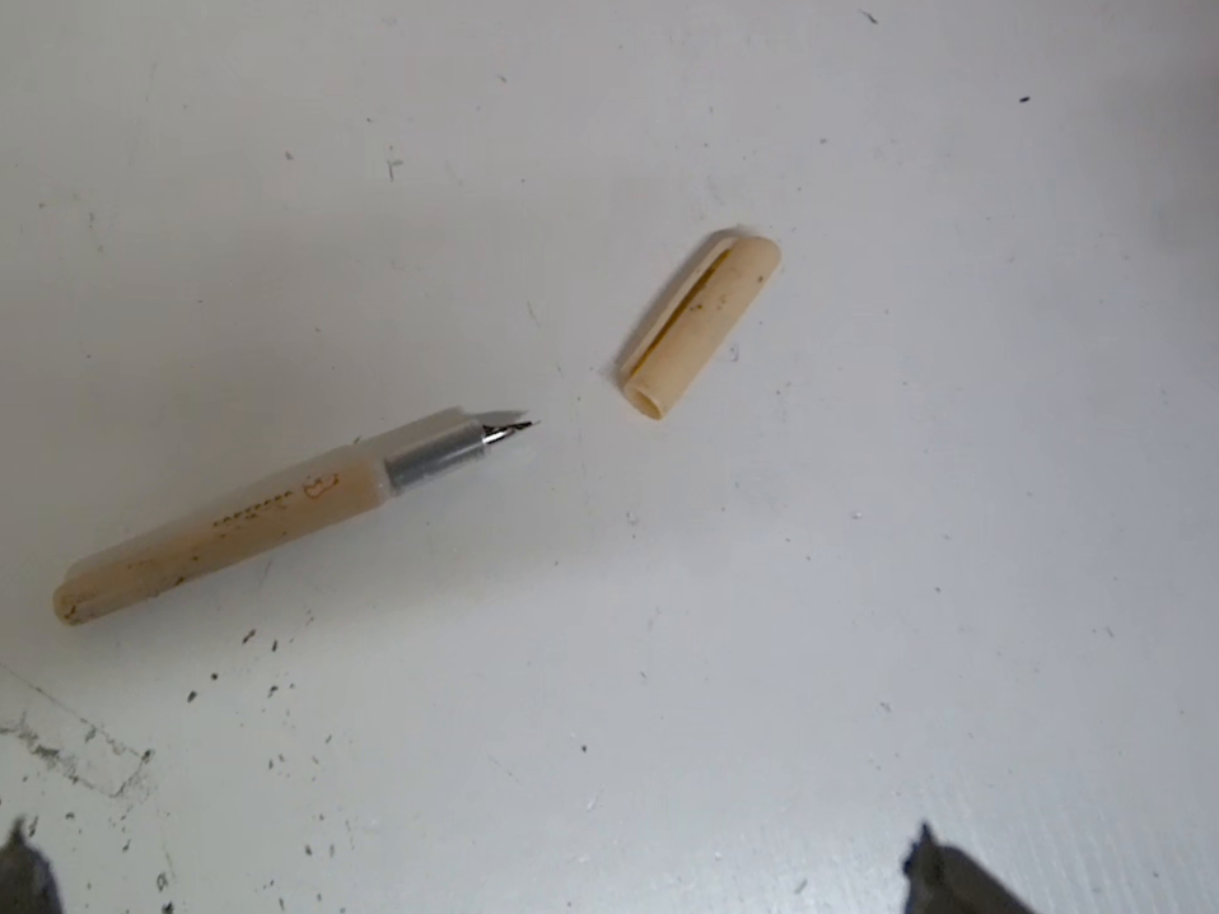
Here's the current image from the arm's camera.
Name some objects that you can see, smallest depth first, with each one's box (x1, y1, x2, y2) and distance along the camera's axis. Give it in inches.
beige pen: [53, 409, 531, 625], 8.4 in
beige pen cap: [621, 234, 781, 420], 9.1 in

